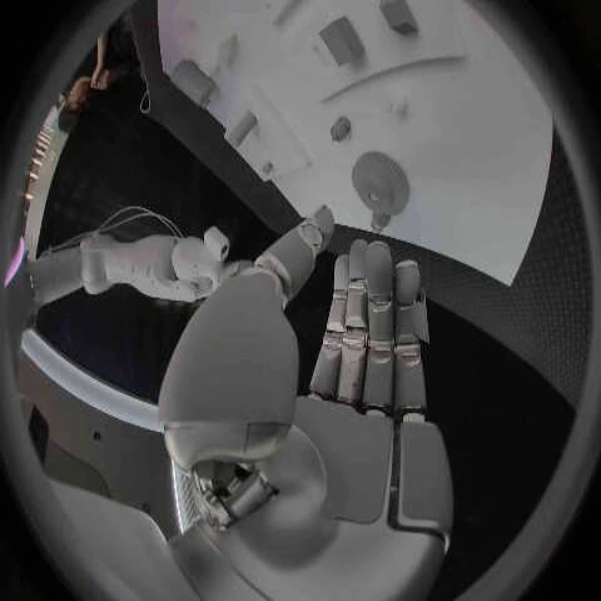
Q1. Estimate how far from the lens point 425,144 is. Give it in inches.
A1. 3.4 inches

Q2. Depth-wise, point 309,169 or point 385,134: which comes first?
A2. point 385,134

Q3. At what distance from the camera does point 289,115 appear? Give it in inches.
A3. 5.6 inches

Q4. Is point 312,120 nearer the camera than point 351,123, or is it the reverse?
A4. point 351,123

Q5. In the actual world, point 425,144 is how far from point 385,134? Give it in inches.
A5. 1.3 inches

